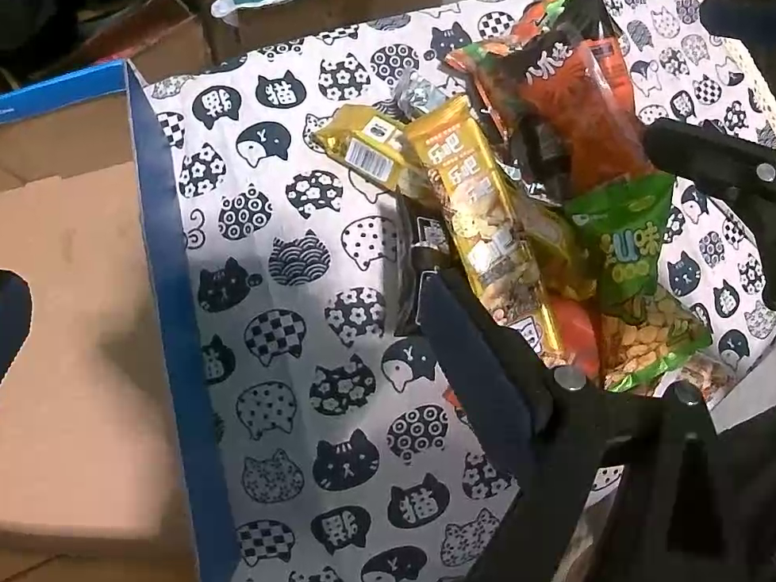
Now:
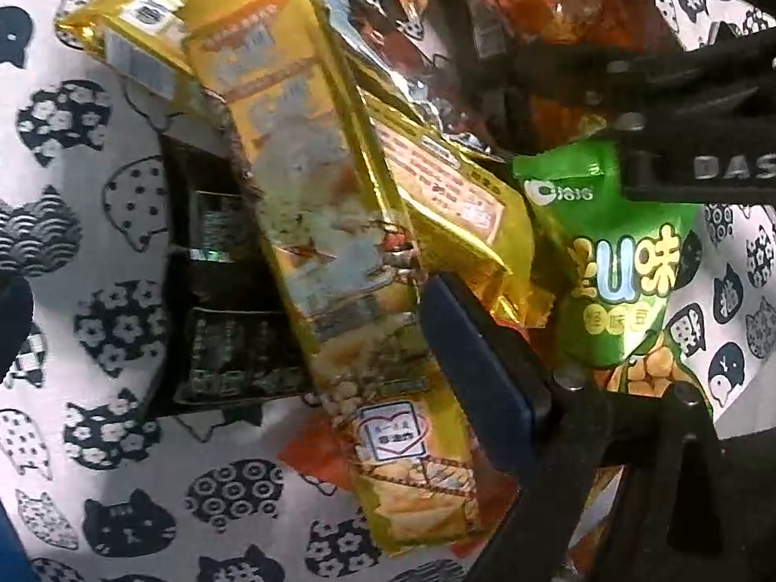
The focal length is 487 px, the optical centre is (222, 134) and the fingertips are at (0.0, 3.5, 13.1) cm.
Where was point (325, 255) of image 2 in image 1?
[486, 239]
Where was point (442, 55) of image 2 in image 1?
[522, 160]
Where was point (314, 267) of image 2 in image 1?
[480, 246]
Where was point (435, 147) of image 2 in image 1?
[526, 200]
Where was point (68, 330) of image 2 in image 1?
[321, 317]
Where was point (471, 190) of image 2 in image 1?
[546, 221]
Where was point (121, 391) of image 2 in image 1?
[352, 356]
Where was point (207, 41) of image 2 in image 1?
[426, 141]
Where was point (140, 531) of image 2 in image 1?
[355, 465]
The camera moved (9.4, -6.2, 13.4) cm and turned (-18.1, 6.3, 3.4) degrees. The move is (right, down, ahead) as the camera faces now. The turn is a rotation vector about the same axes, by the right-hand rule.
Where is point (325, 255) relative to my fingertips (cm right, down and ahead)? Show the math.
In image 1: (486, 239)
Lens distortion: too large to triangulate
Depth: about 12.7 cm
Right of the camera: about 2.8 cm
Down from the camera: about 3.3 cm
From the fingertips = (right, down, depth) - fingertips = (2.8, 3.3, 12.7) - (0.0, 3.5, 13.1) = (2.8, -0.2, -0.4) cm
Between the fingers? maybe
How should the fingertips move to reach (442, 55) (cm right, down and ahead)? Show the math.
In image 1: (522, 160)
Lens distortion: too large to triangulate
Depth: about 19.8 cm
Right of the camera: about 9.7 cm
Down from the camera: about -3.5 cm
From the fingertips = (right, down, depth) - fingertips = (9.7, -3.5, 19.8) - (0.0, 3.5, 13.1) = (9.7, -7.0, 6.7) cm
Between the fingers? no
